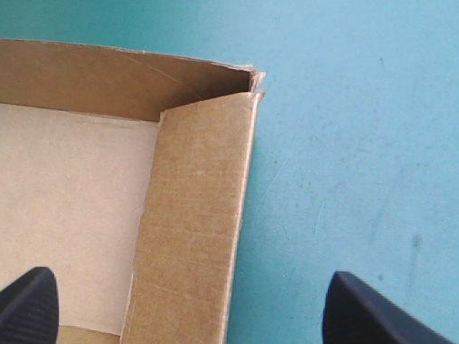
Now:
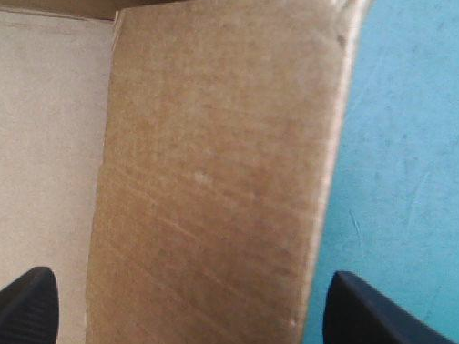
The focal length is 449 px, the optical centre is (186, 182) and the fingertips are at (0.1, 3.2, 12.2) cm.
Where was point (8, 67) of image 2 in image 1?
[92, 145]
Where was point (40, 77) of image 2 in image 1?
[110, 151]
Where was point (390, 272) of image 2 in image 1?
[308, 261]
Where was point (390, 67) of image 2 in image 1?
[299, 147]
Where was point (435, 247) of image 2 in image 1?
[332, 246]
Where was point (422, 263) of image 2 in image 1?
[325, 256]
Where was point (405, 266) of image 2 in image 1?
[317, 258]
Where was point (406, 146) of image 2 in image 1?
[311, 188]
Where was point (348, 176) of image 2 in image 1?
[281, 204]
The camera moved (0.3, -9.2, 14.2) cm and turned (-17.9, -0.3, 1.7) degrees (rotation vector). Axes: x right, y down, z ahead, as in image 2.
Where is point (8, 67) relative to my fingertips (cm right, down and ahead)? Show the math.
Match in image 1: (92, 145)
Lens distortion: small
Without the rotation = (92, 145) rotated by (17.9, 0.3, -1.7) degrees = (84, -2)
Shift in x = 84 − 8 = 76 px
Pixels from centre = 84 − 186 = -102 px
Depth = (focal length × move right − pixels from centre × move ahead) / shift = (449 × 0.3 − (-102) × 14.2) / 76 = (134.7 − (-1448.4)) / 76 = 1583.1 / 76 = 20.8 cm
Right of the camera = (x − centre x) × depth / focal length = (8 − 186) × 20.8 / 449 = -8.2 cm
Down from the camera = (y − centre y) × depth / focal length = (67 − 182) × 20.8 / 449 = -5.3 cm
From the fingertips = (right, down, depth) − fingertips = (-8.2, -5.3, 20.8) − (0.1, 3.2, 12.2) = (-8.3, -8.5, 8.6) cm
Would closing now pinch that exact spot? no
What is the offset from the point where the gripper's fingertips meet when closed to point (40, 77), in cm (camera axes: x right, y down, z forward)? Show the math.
Match in image 1: (110, 151)
Lens distortion: small
Without the rotation = (110, 151) rotated by (17.9, 0.3, -1.7) degrees = (104, 5)
Shift in y = 5 − 77 = -72 px
Pixels from centre = 5 − 182 = -177 px
Depth = (focal length × move down − pixels from centre × move ahead) / shift = (449 × (-9.2) − (-177) × 14.2) / (-72) = (-4130.8 − (-2513.4)) / (-72) = -1617.4 / (-72) = 22.5 cm
Right of the camera = (x − centre x) × depth / focal length = (40 − 186) × 22.5 / 449 = -7.3 cm
Down from the camera = (y − centre y) × depth / focal length = (77 − 182) × 22.5 / 449 = -5.3 cm
From the fingertips = (right, down, depth) − fingertips = (-7.3, -5.3, 22.5) − (0.1, 3.2, 12.2) = (-7.4, -8.5, 10.3) cm
Would closing now pinch that exact spot? no
